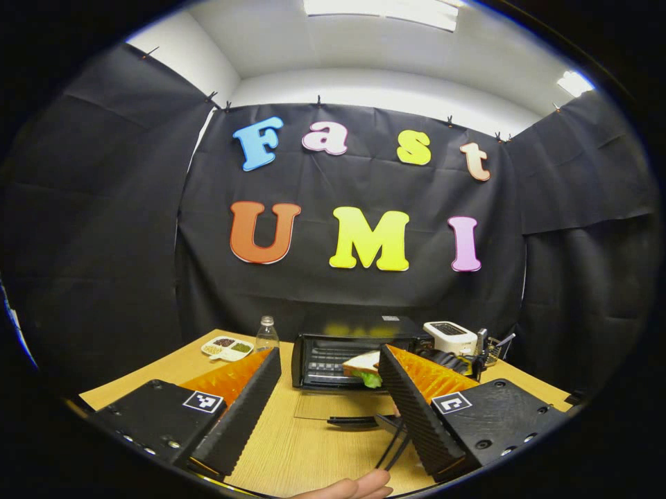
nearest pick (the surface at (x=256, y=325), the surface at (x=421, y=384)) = The surface at (x=421, y=384)
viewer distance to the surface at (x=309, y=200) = 0.911 meters
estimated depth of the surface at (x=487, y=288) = 0.810 meters
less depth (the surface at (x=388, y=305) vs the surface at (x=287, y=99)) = The surface at (x=388, y=305)
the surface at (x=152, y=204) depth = 0.648 meters
